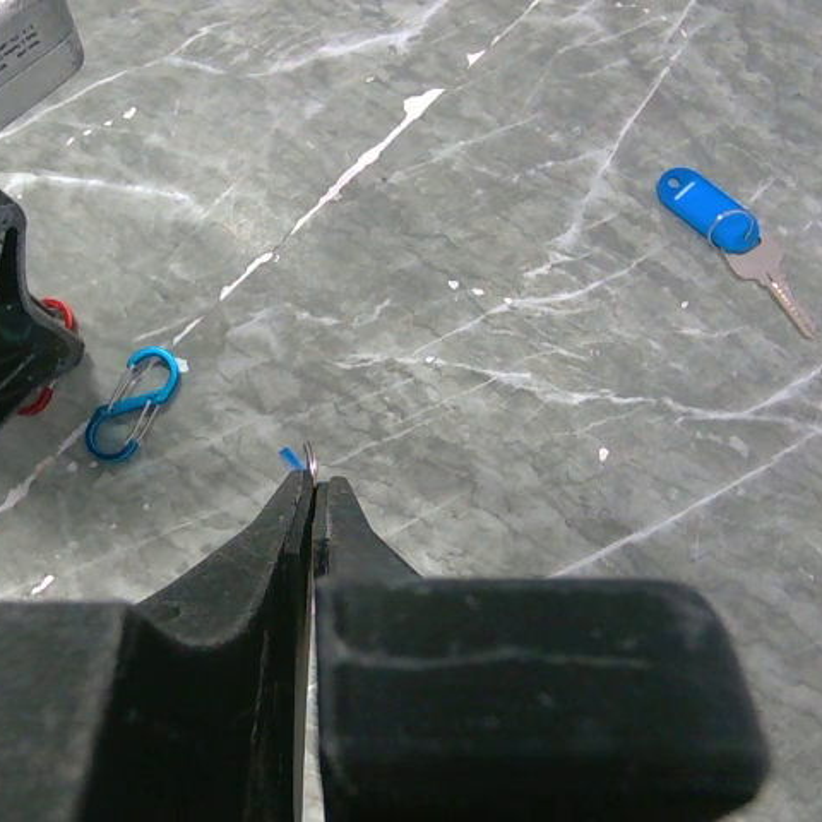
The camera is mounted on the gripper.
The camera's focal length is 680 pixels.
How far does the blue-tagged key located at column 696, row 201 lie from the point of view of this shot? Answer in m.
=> About 0.289 metres.
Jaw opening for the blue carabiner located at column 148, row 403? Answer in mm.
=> I'd estimate 20 millimetres.
